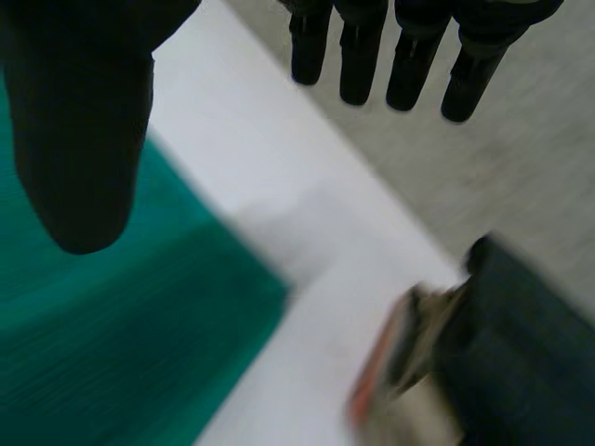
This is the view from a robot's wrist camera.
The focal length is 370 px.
Along the viewing direction, how far away is the spot at pixel 414,276 (centimetres)? Reply in plain English.
=> Relative to the camera, the spot at pixel 414,276 sits at a depth of 47.8 cm.
Estimate how far from the lens the spot at pixel 556,124 is. In centimetres, please. Reply in plain English.
=> The distance from the camera to the spot at pixel 556,124 is 50.6 cm.
Compute the depth of the spot at pixel 569,85 in camera coordinates. In centimetres, please. Reply in plain English.
=> The depth of the spot at pixel 569,85 is 48.8 cm.
Which is further off, the spot at pixel 14,243 or the spot at pixel 384,72? Reply in plain English.
=> Of the spot at pixel 14,243 and the spot at pixel 384,72, the one sitting further away is the spot at pixel 384,72.
Depth to the spot at pixel 188,361, please. In centimetres, please. Reply in plain English.
=> The spot at pixel 188,361 appears at a camera distance of 21.1 cm.
